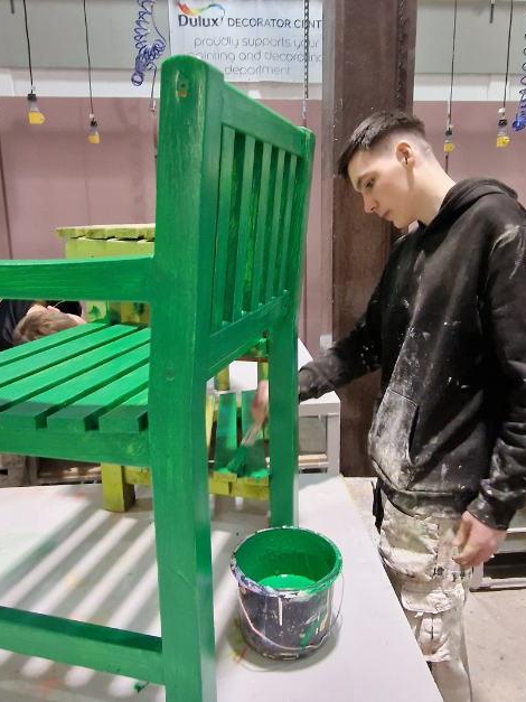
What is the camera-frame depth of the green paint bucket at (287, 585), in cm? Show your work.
Edges: (284, 526), (284, 659)
True span across the line of sight ≈ 18.8 cm
Span in the image = 659 - 526 = 133 px
Focal length ≈ 540 px
Depth = focal length × true span / span in the image = 540 × 18.8 / 133 = 76.3 cm
